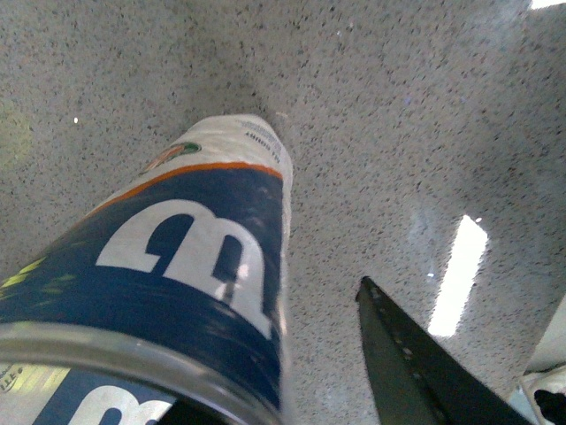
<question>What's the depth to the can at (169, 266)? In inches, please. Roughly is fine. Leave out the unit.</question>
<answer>3</answer>
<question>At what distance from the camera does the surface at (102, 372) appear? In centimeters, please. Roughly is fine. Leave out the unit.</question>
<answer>6</answer>
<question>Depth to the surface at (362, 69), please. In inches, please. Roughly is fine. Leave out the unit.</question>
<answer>9</answer>
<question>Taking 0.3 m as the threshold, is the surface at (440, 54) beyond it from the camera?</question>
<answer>no</answer>
